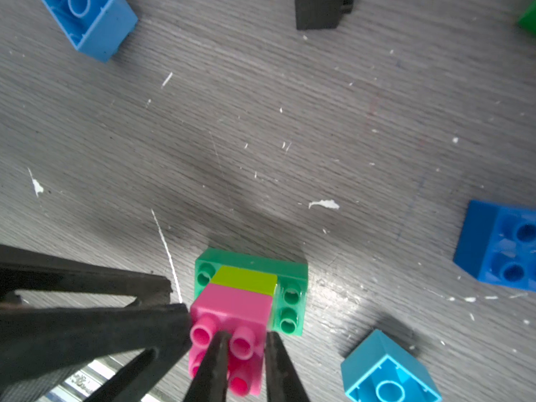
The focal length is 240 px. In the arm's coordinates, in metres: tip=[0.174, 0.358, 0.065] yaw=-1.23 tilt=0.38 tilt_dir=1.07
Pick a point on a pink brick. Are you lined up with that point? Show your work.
Pink brick: pixel (234, 310)
Going straight down, the gripper lands at: (253, 343)
Error right in the image ≈ -0.009 m
Error up in the image ≈ 0.012 m
Image right, in the arm's axes = (cos(yaw), sin(yaw)) = (cos(-1.23), sin(-1.23)) = (0.334, -0.942)
Image up, in the arm's axes = (-sin(yaw), cos(yaw)) = (0.942, 0.334)
Move = error right * image right + error up * image up = -0.009 * (0.334, -0.942) + 0.012 * (0.942, 0.334) = (0.008, 0.012) m
New position = tip + move = (0.174, 0.358) + (0.008, 0.012) = (0.182, 0.370) m
Distance to move = sqrt(0.008^2 + 0.012^2) = 0.014 m
Lined up (within 0.02 m)? 0.014 < 0.02, so yes
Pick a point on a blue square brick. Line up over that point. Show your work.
Blue square brick: pixel (521, 249)
Going straight down, the gripper lands at: (253, 343)
Error right in the image ≈ 0.103 m
Error up in the image ≈ 0.033 m
Image right, in the arm's axes = (cos(yaw), sin(yaw)) = (cos(-1.23), sin(-1.23)) = (0.334, -0.942)
Image up, in the arm's axes = (-sin(yaw), cos(yaw)) = (0.942, 0.334)
Move = error right * image right + error up * image up = 0.103 * (0.334, -0.942) + 0.033 * (0.942, 0.334) = (0.065, -0.086) m
New position = tip + move = (0.174, 0.358) + (0.065, -0.086) = (0.239, 0.272) m
Distance to move = sqrt(0.065^2 + (-0.086)^2) = 0.108 m
Lined up to begin with (within 0.02 m)? 0.108 >= 0.02, so no
